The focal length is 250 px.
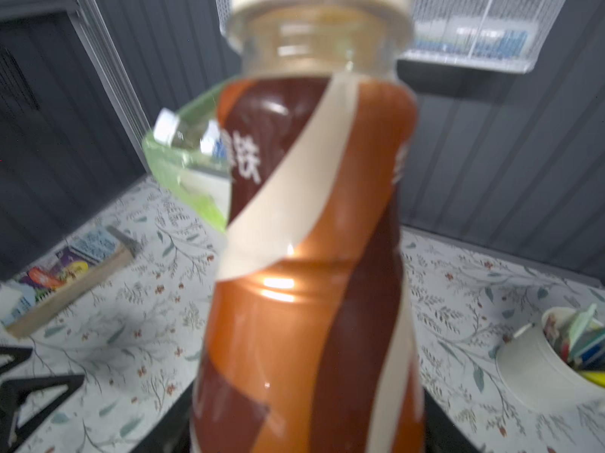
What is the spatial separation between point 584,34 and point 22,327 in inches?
35.57

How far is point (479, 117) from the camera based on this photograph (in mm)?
409

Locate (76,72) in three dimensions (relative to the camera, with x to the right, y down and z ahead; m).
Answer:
(-0.510, -0.328, 0.578)

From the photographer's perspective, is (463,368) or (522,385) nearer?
(522,385)

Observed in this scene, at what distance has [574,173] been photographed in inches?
16.04

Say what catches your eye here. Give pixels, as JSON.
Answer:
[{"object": "bottle", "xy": [311, 255]}]

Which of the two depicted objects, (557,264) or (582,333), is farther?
(557,264)

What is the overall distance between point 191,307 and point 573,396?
55.5 centimetres

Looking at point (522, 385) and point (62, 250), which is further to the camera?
point (62, 250)

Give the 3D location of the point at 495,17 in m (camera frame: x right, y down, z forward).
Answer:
(0.213, -0.216, 0.271)

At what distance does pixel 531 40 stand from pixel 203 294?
0.57m

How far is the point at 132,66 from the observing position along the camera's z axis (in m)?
0.62

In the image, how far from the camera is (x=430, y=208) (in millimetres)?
558

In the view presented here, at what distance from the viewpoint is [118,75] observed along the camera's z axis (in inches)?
25.16

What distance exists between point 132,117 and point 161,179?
0.63m

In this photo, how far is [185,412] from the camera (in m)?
0.07

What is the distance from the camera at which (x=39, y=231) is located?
597 mm

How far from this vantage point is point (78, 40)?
56.4 centimetres
